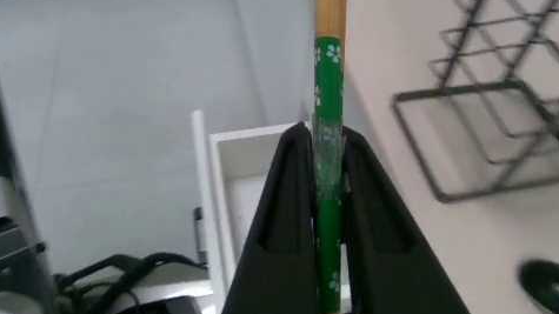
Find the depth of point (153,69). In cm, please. 145.0
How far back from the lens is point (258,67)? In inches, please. 49.7
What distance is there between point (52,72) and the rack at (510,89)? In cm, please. 156.1
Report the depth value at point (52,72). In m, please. 1.468
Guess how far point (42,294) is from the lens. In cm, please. 37.1
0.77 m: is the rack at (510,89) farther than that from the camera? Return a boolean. false
